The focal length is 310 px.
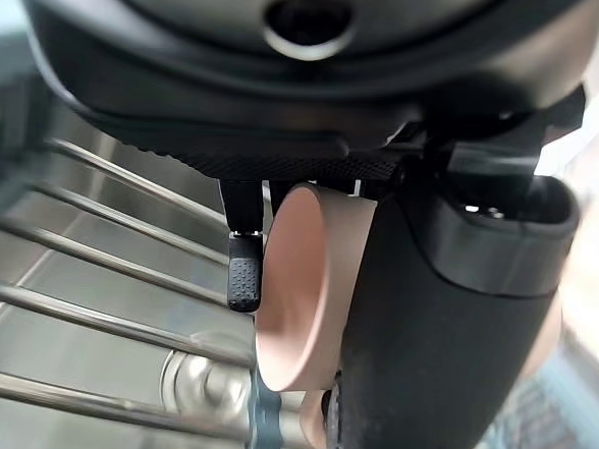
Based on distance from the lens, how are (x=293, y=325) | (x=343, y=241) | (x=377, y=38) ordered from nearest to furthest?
(x=377, y=38), (x=343, y=241), (x=293, y=325)

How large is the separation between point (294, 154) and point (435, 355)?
0.168ft

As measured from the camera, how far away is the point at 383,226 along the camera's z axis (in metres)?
0.07

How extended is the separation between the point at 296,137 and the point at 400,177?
23mm

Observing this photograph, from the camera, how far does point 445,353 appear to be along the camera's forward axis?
57 millimetres

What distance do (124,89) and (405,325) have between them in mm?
68

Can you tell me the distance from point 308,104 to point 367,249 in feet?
0.12

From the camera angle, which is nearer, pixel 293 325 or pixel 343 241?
pixel 343 241

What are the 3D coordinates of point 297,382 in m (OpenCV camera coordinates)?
(0.000, 0.051, 0.097)

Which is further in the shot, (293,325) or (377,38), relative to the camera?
(293,325)

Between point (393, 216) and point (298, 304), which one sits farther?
point (298, 304)

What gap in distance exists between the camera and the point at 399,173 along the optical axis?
0.210 ft

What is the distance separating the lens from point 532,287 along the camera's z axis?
2.08 inches

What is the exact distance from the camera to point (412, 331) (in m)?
0.06

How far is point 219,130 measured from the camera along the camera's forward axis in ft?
0.22

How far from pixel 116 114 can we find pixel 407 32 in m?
0.06

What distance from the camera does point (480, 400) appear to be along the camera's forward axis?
0.06 m

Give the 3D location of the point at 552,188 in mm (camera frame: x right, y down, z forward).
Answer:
(47, -7, 54)

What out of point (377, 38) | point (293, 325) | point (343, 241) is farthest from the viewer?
point (293, 325)

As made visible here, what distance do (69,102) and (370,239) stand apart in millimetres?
67

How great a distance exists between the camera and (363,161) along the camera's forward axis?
7.8cm

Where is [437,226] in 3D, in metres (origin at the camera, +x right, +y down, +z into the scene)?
(0.024, 0.000, 0.052)

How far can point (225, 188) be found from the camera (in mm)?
124
